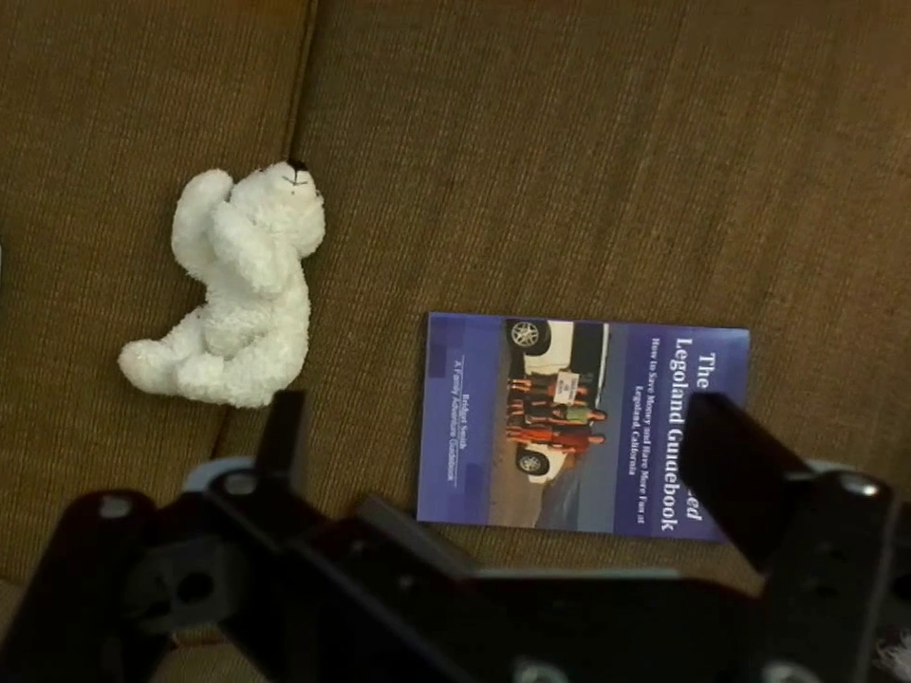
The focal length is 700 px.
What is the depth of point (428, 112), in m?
0.504
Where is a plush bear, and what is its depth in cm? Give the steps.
Location: (226, 359)
Edges: (205, 400), (239, 181)
Size in pixels = sqrt((239 - 205)^2 + (400 - 181)^2) = 222 px
True size: about 15.2 cm
Depth = focal length * true size / size in pixels = 700 * 15.2 / 222 = 47.9 cm
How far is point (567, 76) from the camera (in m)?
0.496
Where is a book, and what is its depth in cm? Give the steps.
Location: (555, 395)
Edges: (577, 530), (589, 321)
Size in pixels = sqrt((589 - 577)^2 + (530 - 321)^2) = 209 px
True size: about 15.2 cm
Depth = focal length * true size / size in pixels = 700 * 15.2 / 209 = 50.9 cm
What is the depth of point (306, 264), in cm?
51.2
